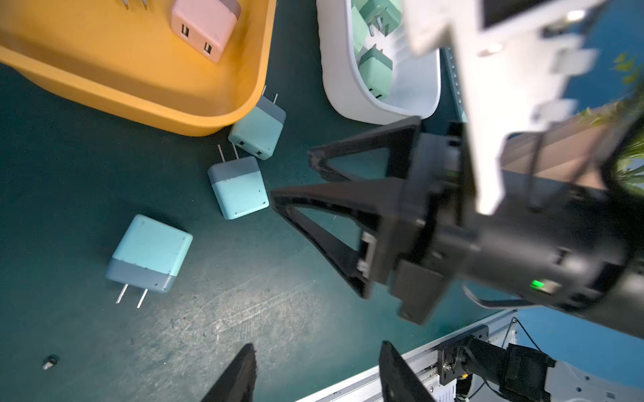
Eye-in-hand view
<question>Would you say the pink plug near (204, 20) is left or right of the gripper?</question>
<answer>I'd say left.</answer>
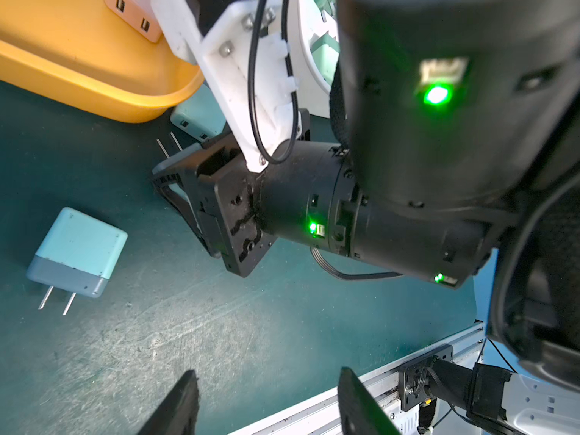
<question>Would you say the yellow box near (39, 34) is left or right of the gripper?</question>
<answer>I'd say left.</answer>
